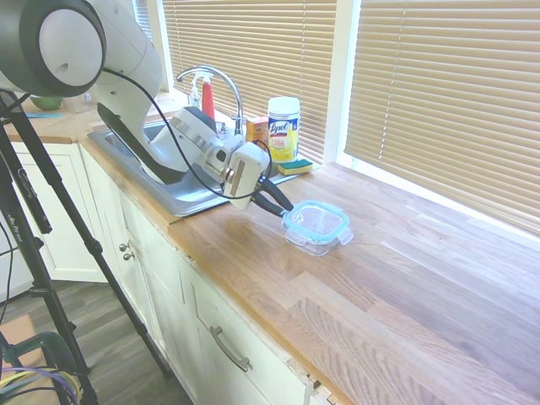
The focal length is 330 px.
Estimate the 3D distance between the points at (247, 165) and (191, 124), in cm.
14.7
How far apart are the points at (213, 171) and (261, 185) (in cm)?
11.9
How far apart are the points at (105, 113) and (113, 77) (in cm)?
7.6
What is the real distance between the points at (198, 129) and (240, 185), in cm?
16.9
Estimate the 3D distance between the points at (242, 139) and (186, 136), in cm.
12.7
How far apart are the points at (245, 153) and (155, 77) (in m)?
0.242
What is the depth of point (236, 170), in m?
0.773
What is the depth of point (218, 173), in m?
0.777
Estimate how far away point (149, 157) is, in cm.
64.4
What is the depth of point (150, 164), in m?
0.656
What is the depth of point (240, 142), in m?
0.747
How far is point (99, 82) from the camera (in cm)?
49.1
